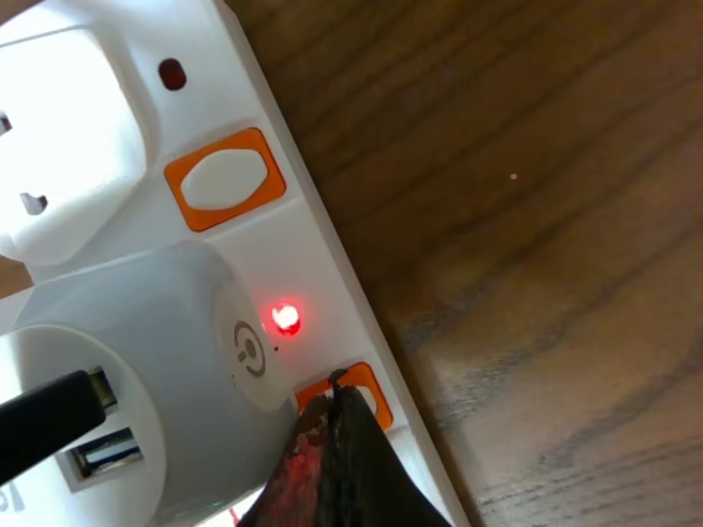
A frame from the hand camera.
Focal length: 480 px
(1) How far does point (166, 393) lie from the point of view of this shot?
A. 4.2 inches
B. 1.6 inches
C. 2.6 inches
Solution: C. 2.6 inches
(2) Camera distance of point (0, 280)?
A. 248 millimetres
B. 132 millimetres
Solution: B. 132 millimetres
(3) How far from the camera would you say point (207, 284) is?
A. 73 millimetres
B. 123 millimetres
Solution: A. 73 millimetres
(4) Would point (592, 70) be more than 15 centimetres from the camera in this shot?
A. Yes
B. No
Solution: B. No
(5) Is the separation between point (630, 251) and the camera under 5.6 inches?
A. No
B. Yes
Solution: B. Yes
